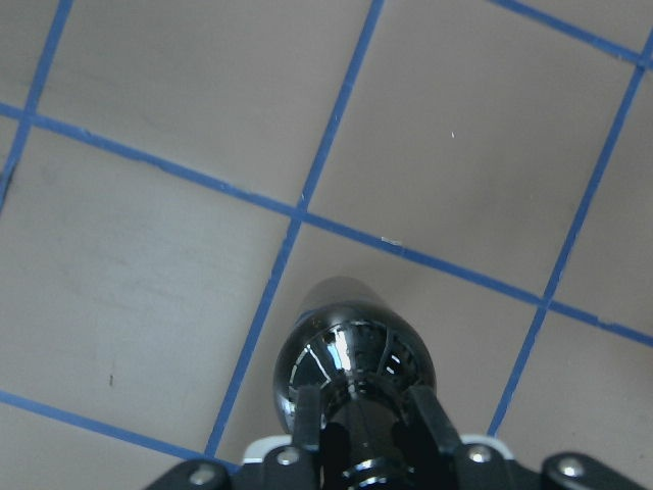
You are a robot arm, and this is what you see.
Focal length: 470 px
- Report the depth value at pixel (546, 298). A rough figure will do.
- about 43 cm
- Can you tell me which is farther away, pixel (572, 472) or pixel (79, 150)?
- pixel (79, 150)
- Let me know whether pixel (14, 236) is farther from the camera than 70 cm. Return a boolean.
- false
- Which of pixel (20, 186) and pixel (382, 394) is the camera farther from?
- pixel (20, 186)
- What distance is pixel (286, 50) from the camera at? A rough figure will do.
- about 40 cm
- Let me check the distance from pixel (20, 186) to pixel (382, 394). A rough figure will do.
- about 37 cm
- I need the actual distance from pixel (572, 472) to pixel (14, 236), not the on-screen one. A rough figure will do.
- about 44 cm
